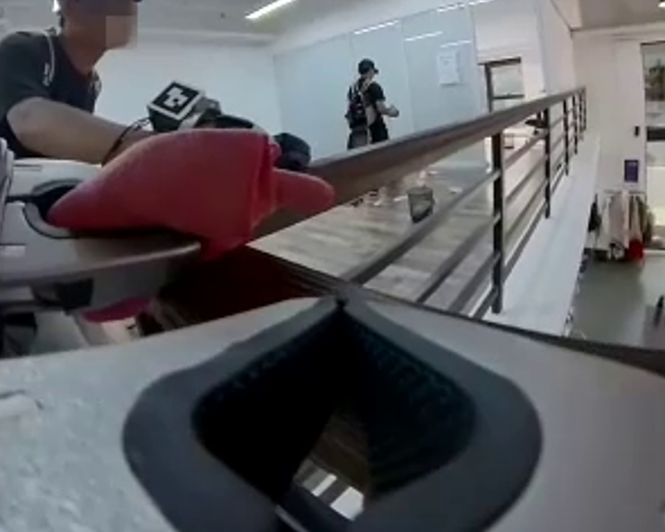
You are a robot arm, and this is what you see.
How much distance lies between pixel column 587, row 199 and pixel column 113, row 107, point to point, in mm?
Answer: 6406 mm
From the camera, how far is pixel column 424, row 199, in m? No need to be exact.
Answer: 2.81 m
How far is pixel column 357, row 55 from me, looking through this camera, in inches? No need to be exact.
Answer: 181 in
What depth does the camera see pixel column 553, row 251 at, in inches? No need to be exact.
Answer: 74 in
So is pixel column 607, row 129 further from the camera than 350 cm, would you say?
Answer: Yes
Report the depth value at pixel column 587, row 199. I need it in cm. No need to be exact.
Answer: 266 cm
